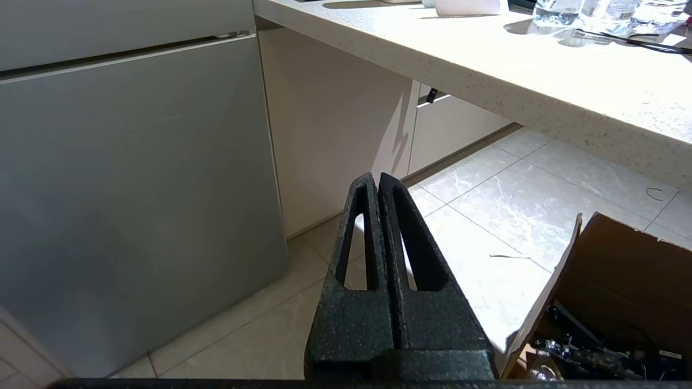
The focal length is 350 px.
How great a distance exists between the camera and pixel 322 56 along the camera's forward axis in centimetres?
92.9

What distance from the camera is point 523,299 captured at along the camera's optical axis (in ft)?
3.750

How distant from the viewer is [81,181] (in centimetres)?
64.7

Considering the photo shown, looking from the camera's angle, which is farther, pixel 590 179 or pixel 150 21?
pixel 590 179

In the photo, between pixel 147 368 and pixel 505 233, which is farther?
pixel 505 233

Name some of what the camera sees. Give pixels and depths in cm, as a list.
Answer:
- bottom panel (135, 189): 71.9 cm

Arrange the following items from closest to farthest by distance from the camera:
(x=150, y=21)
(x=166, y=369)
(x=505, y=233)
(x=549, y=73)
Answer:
(x=549, y=73) → (x=150, y=21) → (x=166, y=369) → (x=505, y=233)

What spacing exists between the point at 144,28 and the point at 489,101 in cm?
56.6

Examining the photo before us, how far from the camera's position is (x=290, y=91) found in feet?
3.027

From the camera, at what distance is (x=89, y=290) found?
77.2cm

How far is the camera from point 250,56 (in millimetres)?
730

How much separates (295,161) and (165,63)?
49.0cm

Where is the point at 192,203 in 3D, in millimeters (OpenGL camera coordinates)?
(-358, -27, -819)

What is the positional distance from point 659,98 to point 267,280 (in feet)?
3.463

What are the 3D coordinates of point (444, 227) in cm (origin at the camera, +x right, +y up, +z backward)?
(39.6, -14.2, -140.0)

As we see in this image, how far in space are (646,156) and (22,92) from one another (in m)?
0.796

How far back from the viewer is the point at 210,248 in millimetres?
922

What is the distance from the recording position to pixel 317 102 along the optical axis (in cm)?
100.3
